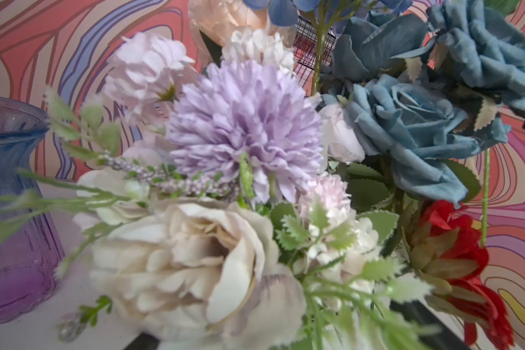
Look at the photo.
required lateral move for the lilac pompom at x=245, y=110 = left
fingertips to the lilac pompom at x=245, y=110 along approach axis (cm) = 1.7
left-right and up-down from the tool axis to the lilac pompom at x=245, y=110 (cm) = 1.8 to the left / 7.3 up
